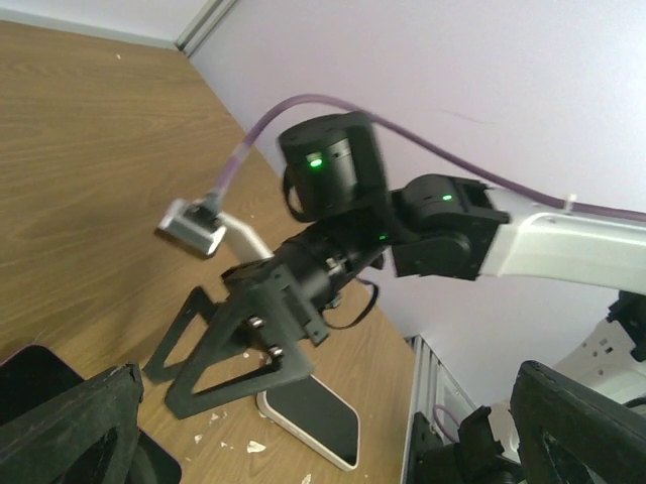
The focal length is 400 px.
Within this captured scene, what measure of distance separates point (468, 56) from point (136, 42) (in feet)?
1.705

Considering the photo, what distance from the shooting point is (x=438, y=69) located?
2.090 feet

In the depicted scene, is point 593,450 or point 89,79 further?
point 89,79

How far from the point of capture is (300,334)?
0.739ft

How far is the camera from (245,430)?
367mm

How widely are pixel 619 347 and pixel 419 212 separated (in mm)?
259

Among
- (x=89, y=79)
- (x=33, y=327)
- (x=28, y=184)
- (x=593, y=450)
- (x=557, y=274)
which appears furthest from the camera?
(x=89, y=79)

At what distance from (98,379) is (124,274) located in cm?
30.5

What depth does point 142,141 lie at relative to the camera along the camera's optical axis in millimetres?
473

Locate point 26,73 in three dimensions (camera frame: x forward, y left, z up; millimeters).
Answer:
(391, 294, 173)

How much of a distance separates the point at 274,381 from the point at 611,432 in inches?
7.02

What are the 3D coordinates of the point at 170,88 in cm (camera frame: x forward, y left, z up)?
(58.6, 22.6, 23.6)

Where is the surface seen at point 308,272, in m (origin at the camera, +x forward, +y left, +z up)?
(0.280, 0.009, -0.019)

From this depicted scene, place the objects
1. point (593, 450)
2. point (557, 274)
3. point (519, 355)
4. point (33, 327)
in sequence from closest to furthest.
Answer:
point (593, 450), point (33, 327), point (557, 274), point (519, 355)

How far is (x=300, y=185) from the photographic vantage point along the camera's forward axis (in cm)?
28.2

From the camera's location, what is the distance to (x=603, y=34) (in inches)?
22.16

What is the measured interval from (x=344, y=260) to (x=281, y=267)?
0.065m

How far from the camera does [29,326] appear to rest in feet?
0.899

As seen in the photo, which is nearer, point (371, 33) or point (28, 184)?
point (28, 184)

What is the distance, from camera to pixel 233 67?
2.379 ft

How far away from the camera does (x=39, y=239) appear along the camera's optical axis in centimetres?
31.2

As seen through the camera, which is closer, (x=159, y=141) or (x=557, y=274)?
(x=557, y=274)

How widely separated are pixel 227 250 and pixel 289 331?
287 millimetres
